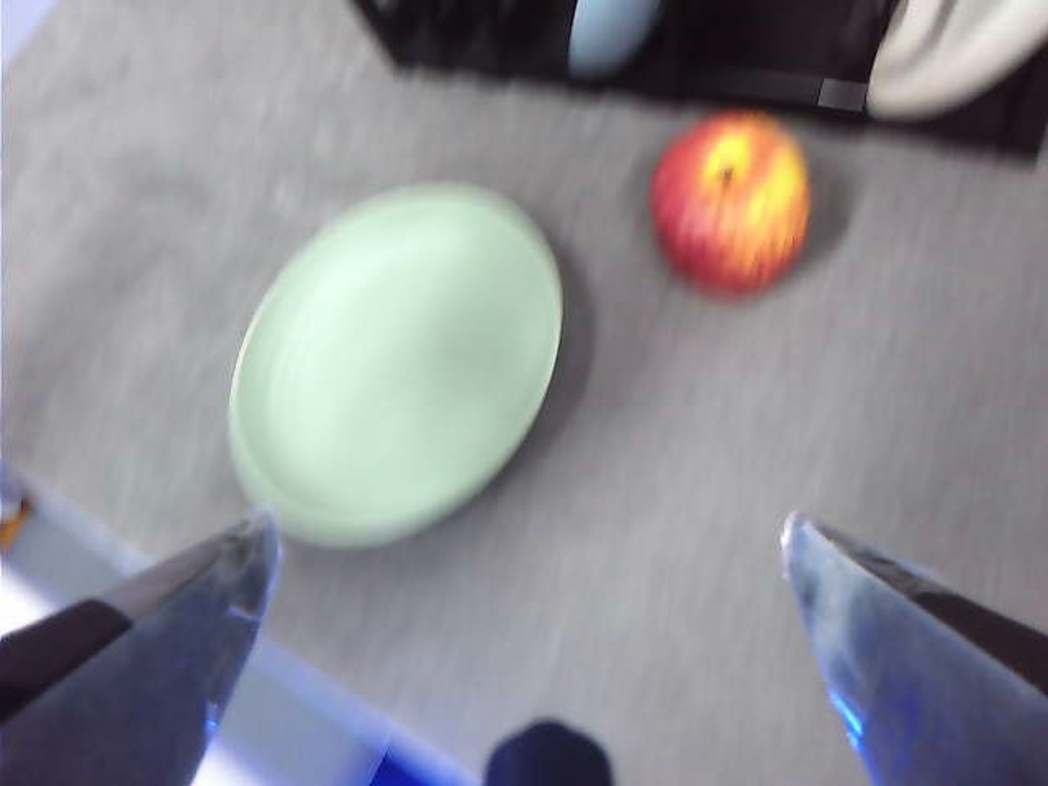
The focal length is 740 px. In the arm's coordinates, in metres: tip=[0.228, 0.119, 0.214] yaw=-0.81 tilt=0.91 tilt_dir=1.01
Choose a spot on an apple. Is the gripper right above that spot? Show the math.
Apple: pixel (729, 184)
Spot straight below the gripper: (685, 682)
Gap right in the image: about 0.046 m
Gap up in the image: about 0.192 m
Image right, in the arm's axes = (cos(yaw), sin(yaw)) = (cos(-0.81), sin(-0.81)) = (0.689, -0.724)
Image up, in the arm's axes = (-sin(yaw), cos(yaw)) = (0.724, 0.689)
Move = gap right * image right + gap up * image up = 0.046 * (0.689, -0.724) + 0.192 * (0.724, 0.689) = (0.171, 0.099) m
Goal = tip + move = (0.228, 0.119) + (0.171, 0.099) = (0.399, 0.218) m
Length of the move = sqrt(0.171^2 + 0.099^2) = 0.198 m
Lined up (within 0.02 m)? 0.198 >= 0.02, so no
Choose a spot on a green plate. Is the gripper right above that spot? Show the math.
Green plate: pixel (398, 352)
Spot straight below the gripper: (685, 682)
Gap right in the image: about -0.150 m
Gap up in the image: about 0.184 m
Image right, in the arm's axes = (cos(yaw), sin(yaw)) = (cos(-0.81), sin(-0.81)) = (0.689, -0.724)
Image up, in the arm's axes = (-sin(yaw), cos(yaw)) = (0.724, 0.689)
Move = gap right * image right + gap up * image up = -0.150 * (0.689, -0.724) + 0.184 * (0.724, 0.689) = (0.030, 0.235) m
Goal = tip + move = (0.228, 0.119) + (0.030, 0.235) = (0.258, 0.354) m
Length of the move = sqrt(0.030^2 + 0.235^2) = 0.237 m
Lined up (within 0.02 m)? 0.237 >= 0.02, so no
